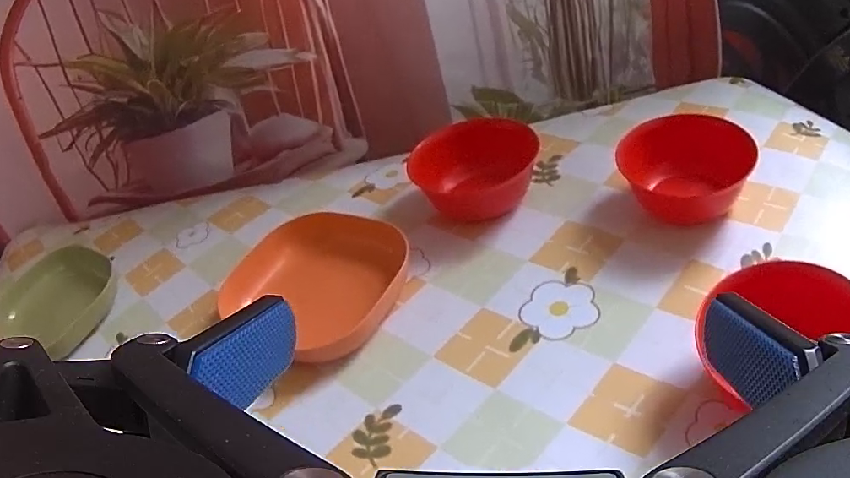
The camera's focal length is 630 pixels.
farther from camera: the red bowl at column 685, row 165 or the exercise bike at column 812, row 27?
The exercise bike.
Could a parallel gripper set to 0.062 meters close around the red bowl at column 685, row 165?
No.
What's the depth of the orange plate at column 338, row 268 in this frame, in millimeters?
530 millimeters.
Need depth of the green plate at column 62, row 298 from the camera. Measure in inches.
21.2 inches.
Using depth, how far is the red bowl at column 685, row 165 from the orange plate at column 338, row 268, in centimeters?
32.3 centimeters.
